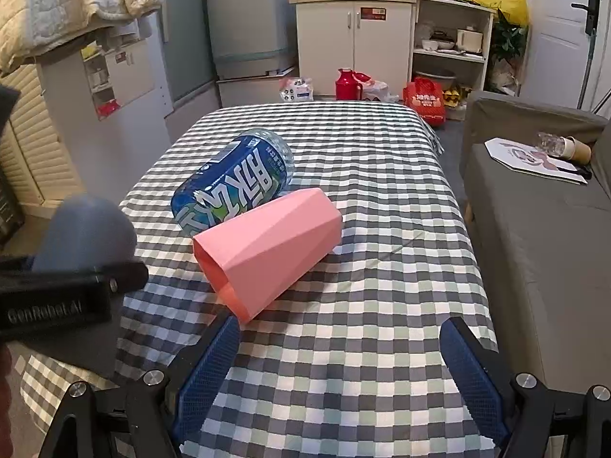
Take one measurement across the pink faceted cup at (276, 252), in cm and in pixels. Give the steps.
Actual size ~ 5.6 cm
Opposite edges: (243, 214), (299, 279)
Size in pixels = sqrt((299 - 243)**2 + (279 - 214)**2) = 86 px
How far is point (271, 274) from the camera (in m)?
0.17
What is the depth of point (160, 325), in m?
0.19
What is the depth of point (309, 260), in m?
0.20
